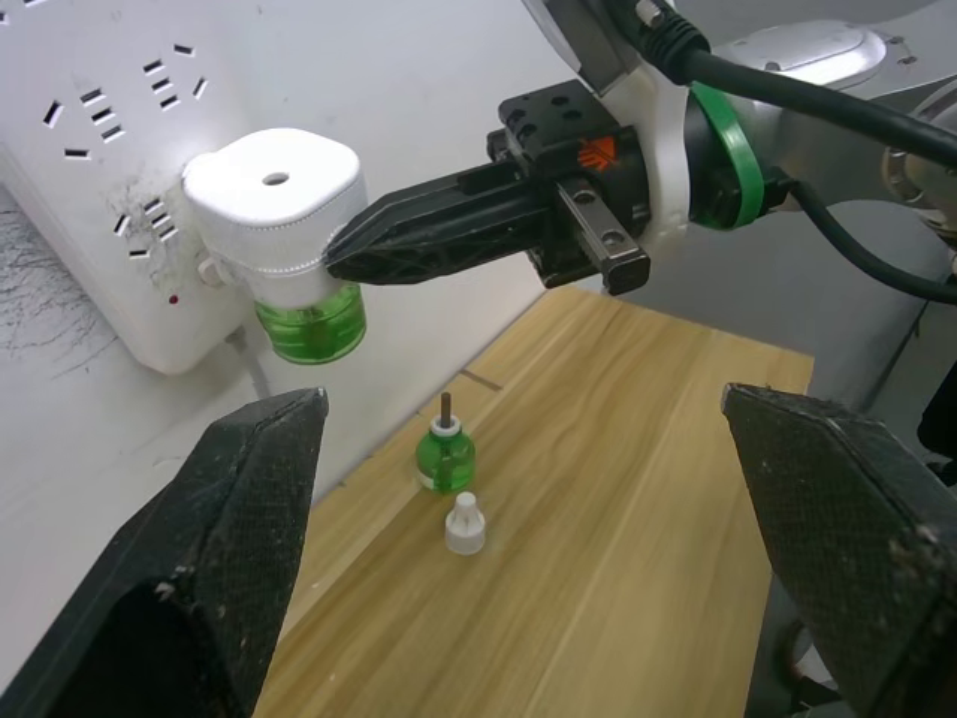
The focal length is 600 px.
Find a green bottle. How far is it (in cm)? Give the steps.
Pixel: (310, 322)
Endpoints: (268, 337), (365, 318)
Size in pixels = √((365 - 268)² + (337 - 318)²) = 99 px
True size ≈ 3.8 cm
Depth = focal length × true size / size in pixels = 600 × 3.8 / 99 = 23.0 cm
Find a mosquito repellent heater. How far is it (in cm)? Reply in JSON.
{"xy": [277, 202], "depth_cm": 19.1}
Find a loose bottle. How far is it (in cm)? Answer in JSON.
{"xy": [441, 453], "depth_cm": 41.9}
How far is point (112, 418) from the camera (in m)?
0.262
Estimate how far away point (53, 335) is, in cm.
23.1
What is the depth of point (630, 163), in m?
0.191
